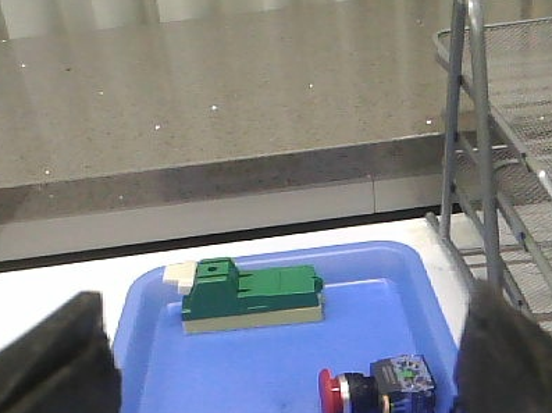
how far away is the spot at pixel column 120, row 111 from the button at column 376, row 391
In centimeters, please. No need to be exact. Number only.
51
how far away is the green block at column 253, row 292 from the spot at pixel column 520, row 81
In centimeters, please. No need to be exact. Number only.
30
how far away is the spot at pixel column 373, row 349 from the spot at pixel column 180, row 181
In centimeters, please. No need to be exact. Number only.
26
